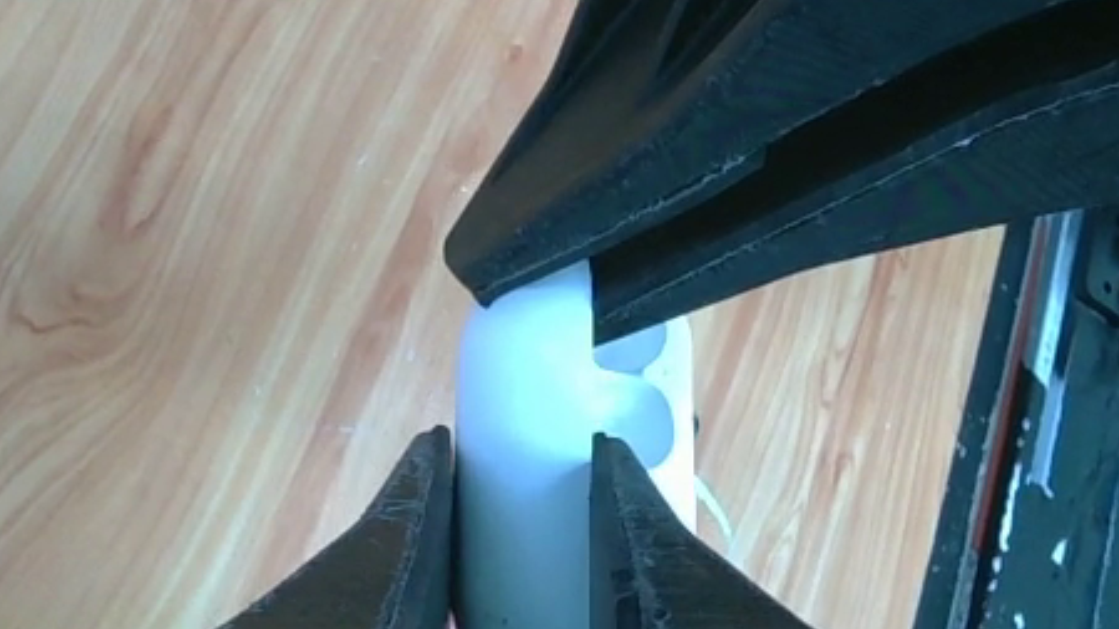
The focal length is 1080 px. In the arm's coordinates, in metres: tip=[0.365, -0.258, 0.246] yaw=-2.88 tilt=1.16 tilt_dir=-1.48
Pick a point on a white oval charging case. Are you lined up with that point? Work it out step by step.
White oval charging case: at (548, 389)
Going straight down, the gripper lands at: (524, 456)
Offset right in the picture: about -0.004 m
Offset up in the picture: about 0.006 m
Picture right, in the arm's axes = (cos(yaw), sin(yaw)) = (cos(-2.88), sin(-2.88)) = (-0.966, -0.259)
Picture up, in the arm's axes = (-sin(yaw), cos(yaw)) = (0.259, -0.966)
Move = offset right * picture right + offset up * picture up = -0.004 * (-0.966, -0.259) + 0.006 * (0.259, -0.966) = (0.005, -0.005) m
Goal = tip + move = (0.365, -0.258) + (0.005, -0.005) = (0.370, -0.263) m
Length of the move = sqrt(0.005^2 + (-0.005)^2) = 0.007 m
Lined up (within 0.02 m)? 0.007 < 0.02, so yes
